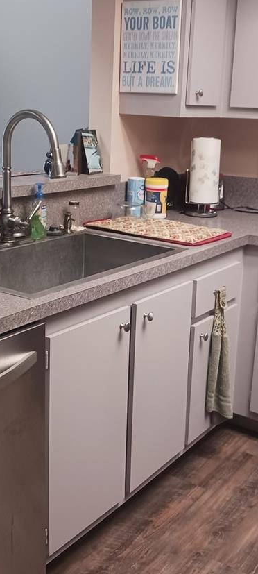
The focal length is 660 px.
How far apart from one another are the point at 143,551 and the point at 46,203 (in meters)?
1.21

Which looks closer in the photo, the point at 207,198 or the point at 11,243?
the point at 11,243

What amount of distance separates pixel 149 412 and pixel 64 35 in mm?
2871

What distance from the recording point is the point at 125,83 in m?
2.61

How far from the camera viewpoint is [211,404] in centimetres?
252

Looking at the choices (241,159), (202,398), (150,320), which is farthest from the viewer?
(241,159)

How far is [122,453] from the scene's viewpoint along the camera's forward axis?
2069 mm

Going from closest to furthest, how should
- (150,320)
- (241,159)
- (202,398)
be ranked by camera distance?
(150,320), (202,398), (241,159)

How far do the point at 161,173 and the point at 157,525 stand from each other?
4.89ft

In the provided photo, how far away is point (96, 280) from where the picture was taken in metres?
1.83

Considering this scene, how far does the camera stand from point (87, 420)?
1.87 metres

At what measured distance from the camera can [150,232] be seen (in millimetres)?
2382

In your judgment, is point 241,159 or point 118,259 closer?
point 118,259

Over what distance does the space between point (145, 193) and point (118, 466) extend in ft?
3.76

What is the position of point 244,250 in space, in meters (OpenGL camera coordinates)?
(0.45, 0.14, -2.56)

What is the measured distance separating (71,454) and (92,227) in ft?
3.09

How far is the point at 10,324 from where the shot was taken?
1.49 metres

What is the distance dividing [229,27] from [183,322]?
4.16 feet

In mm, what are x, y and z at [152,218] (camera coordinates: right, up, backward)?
(94, 278, -2682)

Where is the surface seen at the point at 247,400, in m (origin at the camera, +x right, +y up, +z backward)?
(0.48, -0.46, -2.69)

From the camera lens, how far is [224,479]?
2419mm

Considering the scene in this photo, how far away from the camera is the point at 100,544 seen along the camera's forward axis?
2.05m

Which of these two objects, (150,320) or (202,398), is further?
(202,398)
